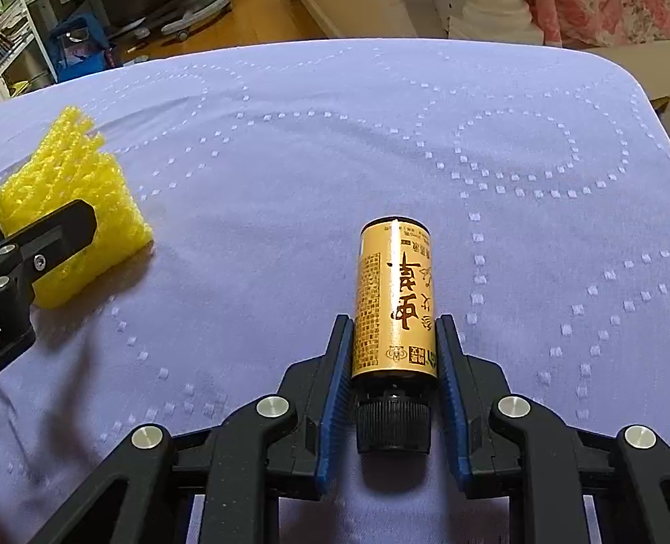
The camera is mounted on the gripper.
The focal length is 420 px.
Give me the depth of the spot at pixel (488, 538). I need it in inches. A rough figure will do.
4 in
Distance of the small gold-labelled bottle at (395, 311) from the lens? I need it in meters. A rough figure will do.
0.11 m
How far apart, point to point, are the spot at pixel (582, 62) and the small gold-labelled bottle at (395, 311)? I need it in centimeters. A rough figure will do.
21 cm
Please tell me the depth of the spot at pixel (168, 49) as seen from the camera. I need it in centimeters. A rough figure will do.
175 cm
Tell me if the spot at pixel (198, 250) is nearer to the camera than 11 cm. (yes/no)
No
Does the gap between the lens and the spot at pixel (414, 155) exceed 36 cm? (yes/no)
No
